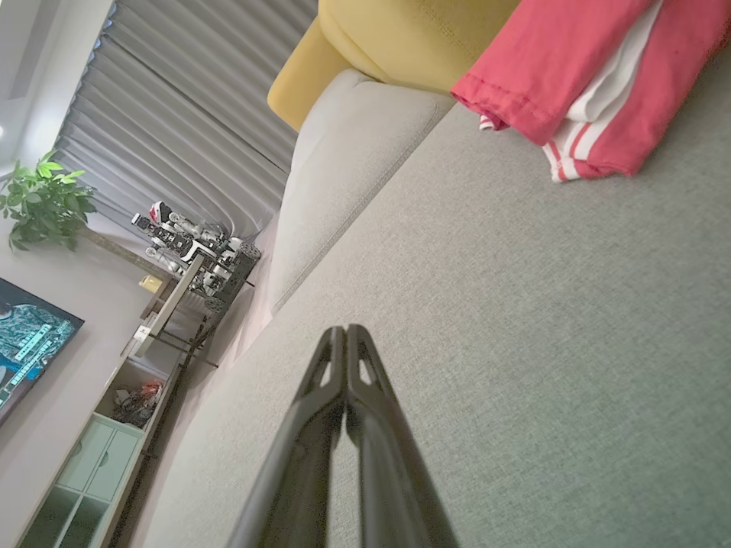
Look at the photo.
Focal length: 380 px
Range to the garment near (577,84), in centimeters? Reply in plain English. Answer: It's about 22.6 centimetres away.
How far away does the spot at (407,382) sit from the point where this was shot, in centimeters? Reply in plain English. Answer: I'd say 23.8 centimetres.
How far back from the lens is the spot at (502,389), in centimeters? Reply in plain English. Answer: 19.2 centimetres.
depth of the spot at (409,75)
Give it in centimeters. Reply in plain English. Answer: Depth: 83.3 centimetres.
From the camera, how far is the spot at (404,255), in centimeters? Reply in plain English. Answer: The depth is 32.1 centimetres.
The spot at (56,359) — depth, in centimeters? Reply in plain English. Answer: About 243.3 centimetres.
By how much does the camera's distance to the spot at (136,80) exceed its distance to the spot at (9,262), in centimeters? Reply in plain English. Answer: Something like 49.7 centimetres.
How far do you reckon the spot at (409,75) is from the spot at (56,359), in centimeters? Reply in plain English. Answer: They're about 294.3 centimetres apart.
